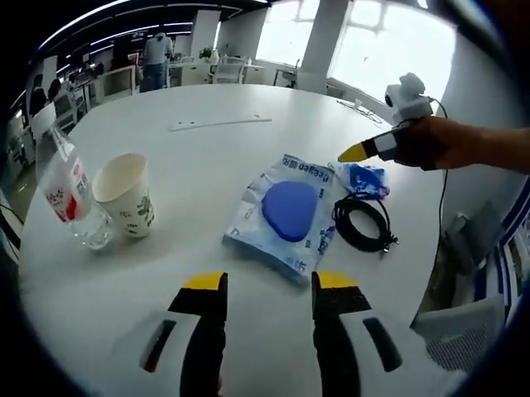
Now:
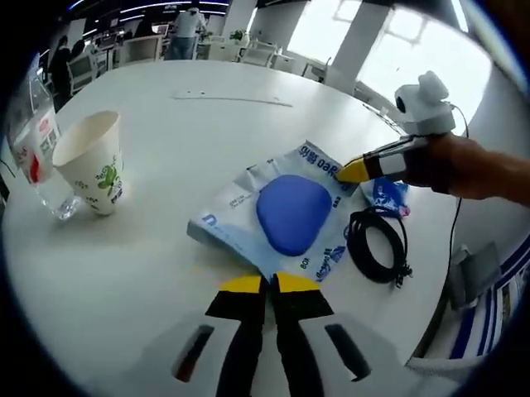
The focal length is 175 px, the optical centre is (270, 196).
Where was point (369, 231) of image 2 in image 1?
[352, 213]
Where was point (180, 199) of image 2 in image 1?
[202, 214]
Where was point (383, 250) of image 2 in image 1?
[367, 225]
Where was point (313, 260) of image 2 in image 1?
[313, 241]
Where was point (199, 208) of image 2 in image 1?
[218, 218]
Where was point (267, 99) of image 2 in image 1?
[250, 118]
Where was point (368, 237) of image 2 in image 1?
[352, 218]
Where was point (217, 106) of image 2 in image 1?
[208, 133]
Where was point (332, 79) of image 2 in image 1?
[303, 81]
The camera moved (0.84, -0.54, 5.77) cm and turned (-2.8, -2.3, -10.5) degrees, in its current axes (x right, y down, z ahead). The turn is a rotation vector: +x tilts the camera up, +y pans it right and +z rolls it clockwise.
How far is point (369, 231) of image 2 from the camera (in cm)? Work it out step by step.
Match in image 1: (352, 213)
Lens distortion: too large to triangulate
Depth ≈ 20.6 cm
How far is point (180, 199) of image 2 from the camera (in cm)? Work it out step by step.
Match in image 1: (202, 214)
Lens distortion: too large to triangulate
Depth ≈ 15.4 cm
